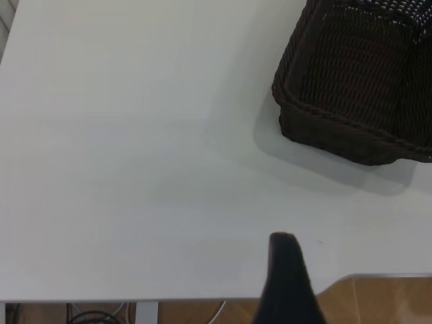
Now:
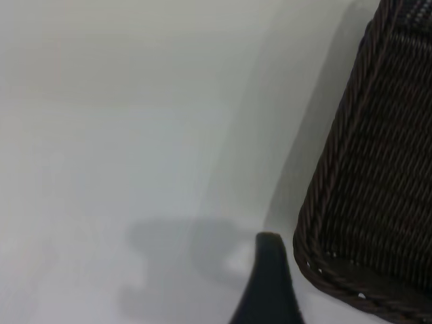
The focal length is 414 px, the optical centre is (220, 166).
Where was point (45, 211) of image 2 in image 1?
[104, 110]
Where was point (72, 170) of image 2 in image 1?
[124, 86]
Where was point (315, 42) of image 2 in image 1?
[291, 15]
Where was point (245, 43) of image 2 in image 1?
[244, 15]
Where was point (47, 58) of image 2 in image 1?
[111, 22]
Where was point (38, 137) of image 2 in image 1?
[102, 66]
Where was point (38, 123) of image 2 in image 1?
[102, 58]
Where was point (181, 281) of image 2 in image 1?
[199, 156]
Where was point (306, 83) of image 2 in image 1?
[285, 38]
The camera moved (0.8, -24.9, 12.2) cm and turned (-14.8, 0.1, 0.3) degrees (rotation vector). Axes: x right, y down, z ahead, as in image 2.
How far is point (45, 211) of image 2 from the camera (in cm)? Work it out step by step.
Same point in image 1: (104, 110)
Lens distortion: small
With the camera's turn undone = (104, 110) rotated by (14.8, -0.1, -0.3) degrees = (94, -5)
Shift in y = -5 - 211 = -216 px
Pixels from centre = -5 - 166 = -171 px
Depth = (focal length * move down - pixels from centre * move ahead) / shift = (414 * (-24.9) - (-171) * 12.2) / (-216) = (-10308.6 - (-2086.2)) / (-216) = -8222.4 / (-216) = 38.1 cm
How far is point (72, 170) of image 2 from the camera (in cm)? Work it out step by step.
Same point in image 1: (124, 86)
Lens distortion: small
With the camera's turn undone = (124, 86) rotated by (14.8, -0.1, -0.3) degrees = (114, -33)
Shift in y = -33 - 170 = -203 px
Pixels from centre = -33 - 166 = -199 px
Depth = (focal length * move down - pixels from centre * move ahead) / shift = (414 * (-24.9) - (-199) * 12.2) / (-203) = (-10308.6 - (-2427.8)) / (-203) = -7880.8 / (-203) = 38.8 cm
